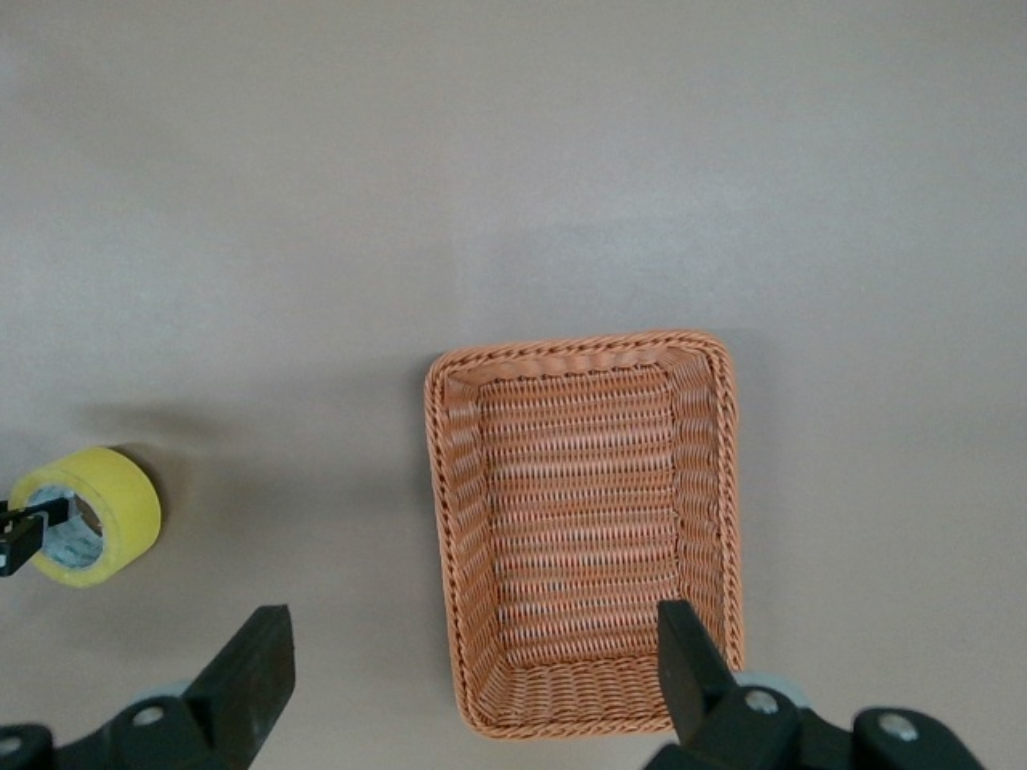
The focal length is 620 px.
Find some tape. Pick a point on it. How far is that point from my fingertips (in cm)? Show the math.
Where the fingertips would meet: pixel (476, 613), depth ≈ 16.4 cm
Tape: pixel (113, 528), depth ≈ 50.4 cm
Forward = object depth − fingertip depth = 50.4 − 16.4 = 34.0 cm
Right of the fingertips ≈ -32.0 cm
Down from the fingertips ≈ 5.6 cm
Total distance = √(forward² + right² + down²) = √(34.0² + (-32.0)² + 5.6²) = 47.0 cm
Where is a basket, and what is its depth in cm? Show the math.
Pixel: (583, 453)
Edge pixels: (574, 340), (607, 733)
Size in the image = √((607 − 574)² + (733 − 340)²) = 394 px
Real size ≈ 33.8 cm
Distance = focal length × real size / size in the image = 620 × 33.8 / 394 = 53.2 cm
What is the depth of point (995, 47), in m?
0.498
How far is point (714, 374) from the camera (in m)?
0.487
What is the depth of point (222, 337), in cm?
55.3
